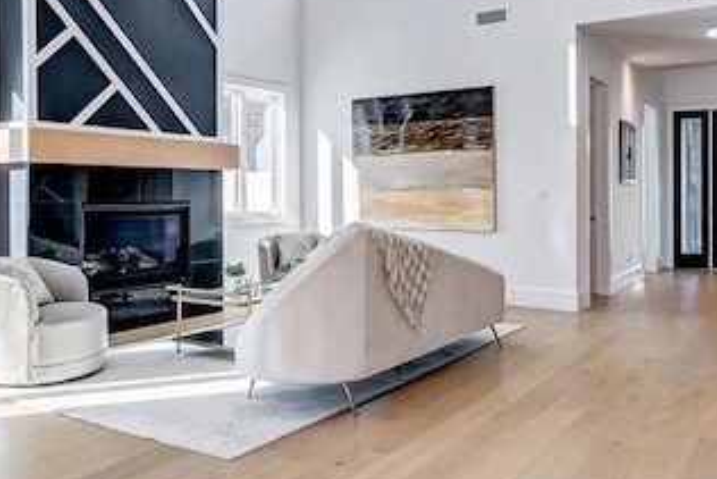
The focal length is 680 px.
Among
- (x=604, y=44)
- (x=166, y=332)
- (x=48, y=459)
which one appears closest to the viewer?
(x=48, y=459)

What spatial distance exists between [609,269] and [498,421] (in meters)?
4.47

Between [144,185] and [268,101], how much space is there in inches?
96.5

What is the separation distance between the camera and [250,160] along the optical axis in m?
7.85

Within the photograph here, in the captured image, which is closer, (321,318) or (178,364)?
(321,318)

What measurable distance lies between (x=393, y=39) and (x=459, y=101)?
1.11 m

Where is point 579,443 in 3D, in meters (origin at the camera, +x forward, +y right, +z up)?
(3.09, 1.01, -0.92)

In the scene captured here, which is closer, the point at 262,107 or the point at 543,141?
the point at 543,141

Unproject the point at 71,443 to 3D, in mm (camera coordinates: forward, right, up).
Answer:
(3310, -1306, -927)

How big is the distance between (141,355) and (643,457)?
11.3 ft

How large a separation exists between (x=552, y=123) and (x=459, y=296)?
280cm

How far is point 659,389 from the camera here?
3.88 metres

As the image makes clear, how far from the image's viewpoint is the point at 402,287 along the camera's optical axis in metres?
3.79

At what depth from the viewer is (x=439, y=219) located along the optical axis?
718 cm

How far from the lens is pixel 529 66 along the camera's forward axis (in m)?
6.53

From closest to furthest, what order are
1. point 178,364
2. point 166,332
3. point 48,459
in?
1. point 48,459
2. point 178,364
3. point 166,332

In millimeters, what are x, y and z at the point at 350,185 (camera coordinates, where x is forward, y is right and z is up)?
(7796, -72, 639)

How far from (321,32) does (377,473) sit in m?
6.16

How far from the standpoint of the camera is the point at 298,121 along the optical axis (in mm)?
8164

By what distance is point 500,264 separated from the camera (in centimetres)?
689

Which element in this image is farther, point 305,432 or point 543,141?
point 543,141

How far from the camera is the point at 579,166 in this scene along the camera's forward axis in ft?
21.0

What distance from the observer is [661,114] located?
918 cm
